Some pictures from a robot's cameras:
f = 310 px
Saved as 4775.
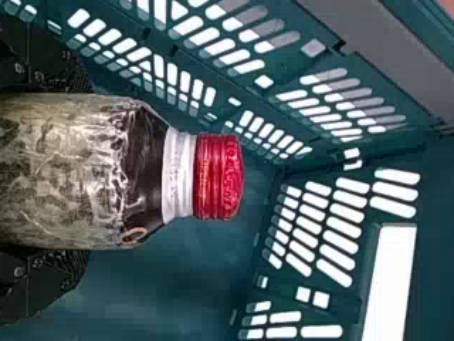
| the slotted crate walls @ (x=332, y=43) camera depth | 19.3 centimeters |
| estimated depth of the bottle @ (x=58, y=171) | 11.8 centimeters |
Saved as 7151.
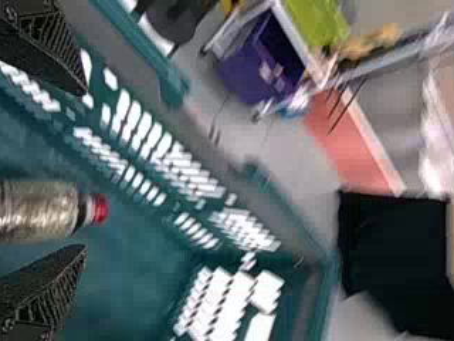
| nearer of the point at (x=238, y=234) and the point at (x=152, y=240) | the point at (x=238, y=234) |
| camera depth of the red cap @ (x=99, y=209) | 40.0 centimeters |
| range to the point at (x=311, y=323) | 31.5 centimeters |
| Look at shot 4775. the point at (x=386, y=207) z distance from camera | 26.1 centimeters |
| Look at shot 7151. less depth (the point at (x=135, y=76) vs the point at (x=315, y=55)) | the point at (x=135, y=76) |
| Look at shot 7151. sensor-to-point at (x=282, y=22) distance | 156.8 centimeters |
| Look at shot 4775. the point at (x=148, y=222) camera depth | 13.1 centimeters |
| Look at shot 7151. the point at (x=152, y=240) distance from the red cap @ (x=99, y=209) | 10.5 centimeters |
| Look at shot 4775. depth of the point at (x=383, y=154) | 28.3 centimeters |
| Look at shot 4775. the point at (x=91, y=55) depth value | 29.0 centimeters |
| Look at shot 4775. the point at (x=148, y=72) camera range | 28.8 centimeters |
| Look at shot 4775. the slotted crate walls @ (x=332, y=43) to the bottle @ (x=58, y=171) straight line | 17.1 centimeters |
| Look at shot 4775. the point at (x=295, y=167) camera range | 37.4 centimeters |
